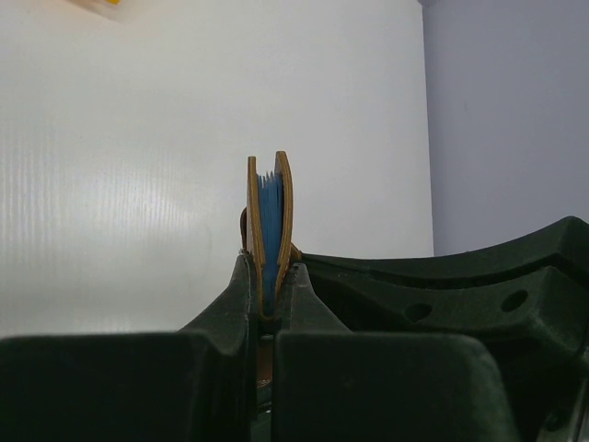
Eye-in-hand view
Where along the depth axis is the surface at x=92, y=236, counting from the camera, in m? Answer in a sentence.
From the lens, the surface at x=92, y=236 is about 0.310 m away.
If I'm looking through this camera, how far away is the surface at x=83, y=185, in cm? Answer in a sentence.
The range from the camera to the surface at x=83, y=185 is 30.8 cm.
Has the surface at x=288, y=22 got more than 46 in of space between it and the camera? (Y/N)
N.
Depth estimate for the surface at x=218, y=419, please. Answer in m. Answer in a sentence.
In camera coordinates, the surface at x=218, y=419 has a depth of 0.051 m.
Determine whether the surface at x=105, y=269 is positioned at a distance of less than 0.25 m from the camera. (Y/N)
N.
